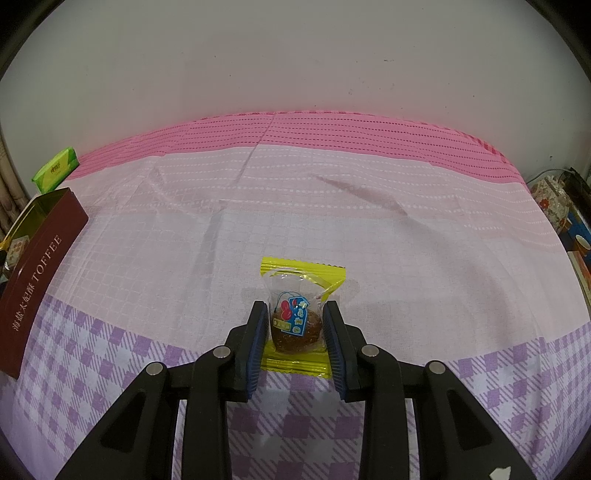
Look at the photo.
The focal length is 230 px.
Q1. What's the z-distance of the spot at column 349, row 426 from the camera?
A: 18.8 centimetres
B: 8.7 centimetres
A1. B

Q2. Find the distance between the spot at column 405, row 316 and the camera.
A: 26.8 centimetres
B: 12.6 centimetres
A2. B

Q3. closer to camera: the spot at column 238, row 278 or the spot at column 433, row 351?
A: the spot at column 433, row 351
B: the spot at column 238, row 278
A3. A

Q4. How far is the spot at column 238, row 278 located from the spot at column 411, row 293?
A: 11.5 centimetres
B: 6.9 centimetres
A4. A

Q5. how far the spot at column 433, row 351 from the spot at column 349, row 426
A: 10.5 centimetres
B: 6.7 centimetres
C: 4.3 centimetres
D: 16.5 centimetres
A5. B

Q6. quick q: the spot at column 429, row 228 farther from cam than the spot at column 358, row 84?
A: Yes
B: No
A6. B

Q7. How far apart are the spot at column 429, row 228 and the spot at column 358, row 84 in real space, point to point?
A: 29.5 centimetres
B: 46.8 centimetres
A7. A

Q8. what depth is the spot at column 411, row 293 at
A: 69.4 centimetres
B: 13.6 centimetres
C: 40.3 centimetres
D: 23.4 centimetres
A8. B

